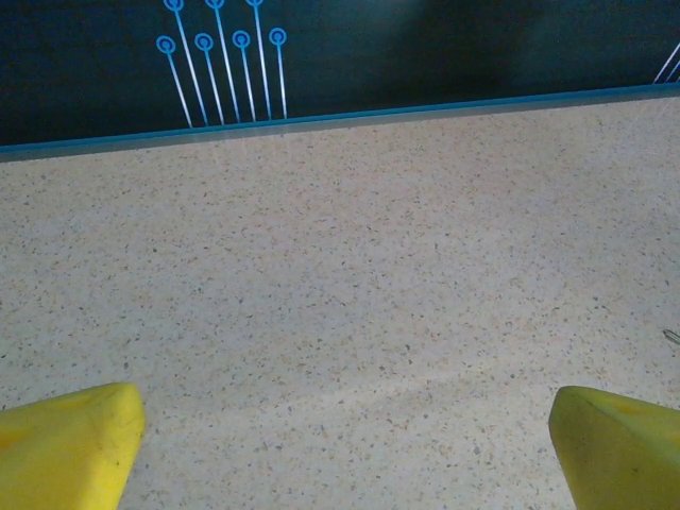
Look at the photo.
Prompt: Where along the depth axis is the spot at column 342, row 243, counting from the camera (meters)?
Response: 0.374 m

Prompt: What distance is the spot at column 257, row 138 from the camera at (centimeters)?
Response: 45.4 cm

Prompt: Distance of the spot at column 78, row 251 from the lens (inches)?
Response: 14.3 in

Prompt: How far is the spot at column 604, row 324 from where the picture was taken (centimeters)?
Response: 33.3 cm

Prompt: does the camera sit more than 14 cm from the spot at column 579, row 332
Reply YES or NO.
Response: YES

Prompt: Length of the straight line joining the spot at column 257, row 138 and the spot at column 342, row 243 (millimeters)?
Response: 170 mm

